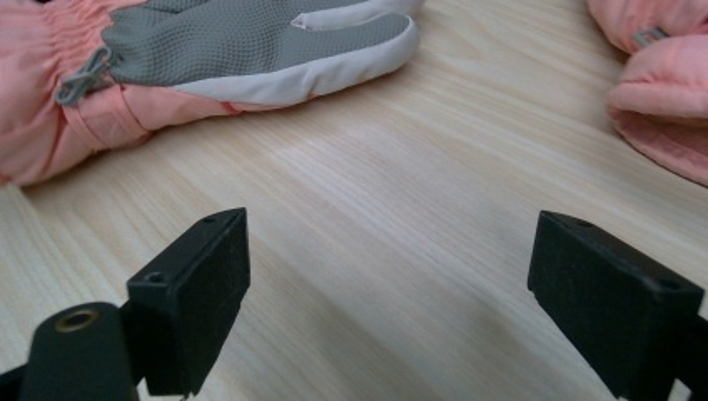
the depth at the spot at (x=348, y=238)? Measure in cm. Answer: 13.4 centimeters.
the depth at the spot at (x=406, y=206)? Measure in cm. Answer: 13.8 centimeters.
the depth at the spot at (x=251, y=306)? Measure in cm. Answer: 12.5 centimeters.
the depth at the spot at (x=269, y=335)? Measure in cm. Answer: 11.9 centimeters.
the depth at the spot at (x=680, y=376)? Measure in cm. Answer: 6.0 centimeters.
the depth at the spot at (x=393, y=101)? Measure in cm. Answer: 16.5 centimeters.
